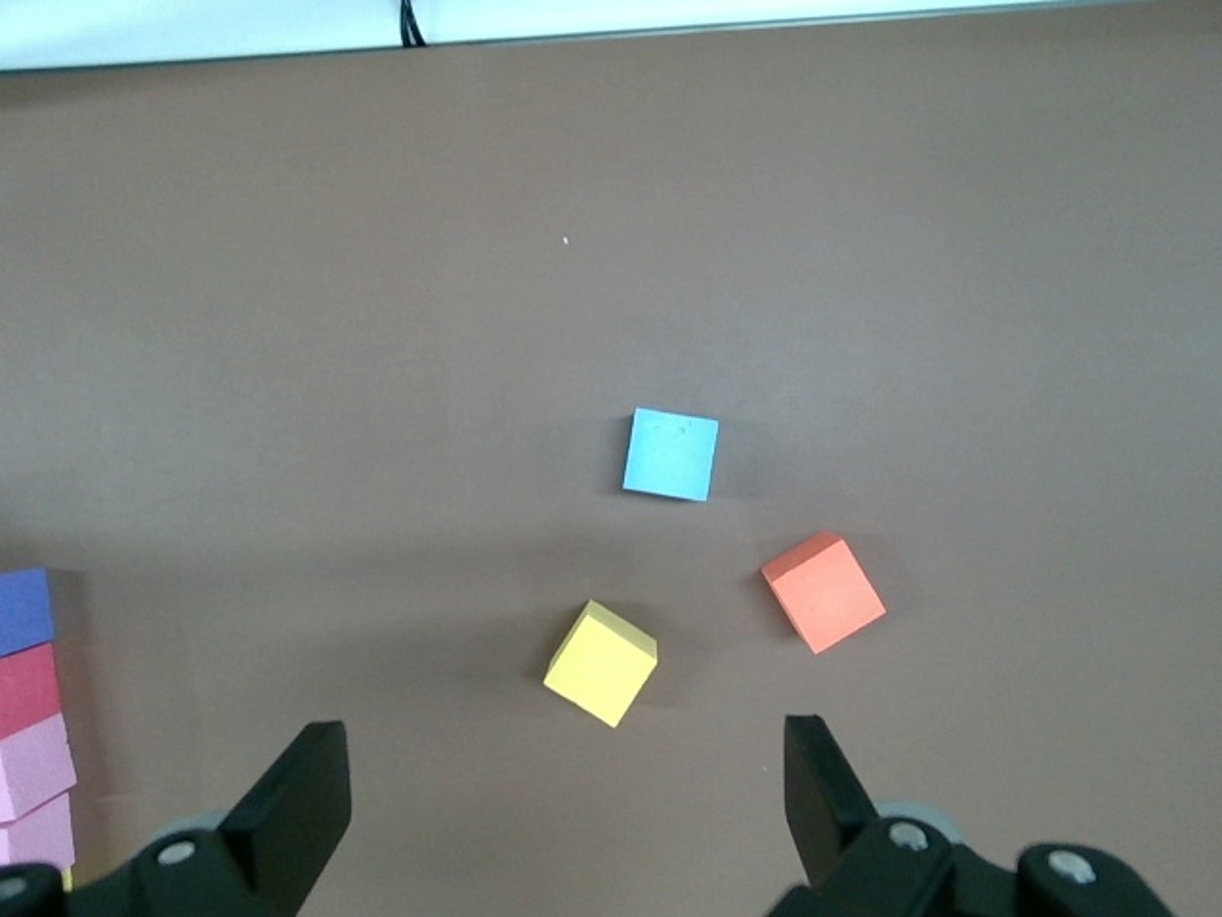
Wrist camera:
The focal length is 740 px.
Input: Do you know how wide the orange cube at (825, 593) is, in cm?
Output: ~6.4cm.
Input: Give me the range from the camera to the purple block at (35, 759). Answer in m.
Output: ~0.573m.
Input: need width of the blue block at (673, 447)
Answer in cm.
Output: ~6.2cm.
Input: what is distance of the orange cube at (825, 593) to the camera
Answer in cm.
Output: ~53.9cm.
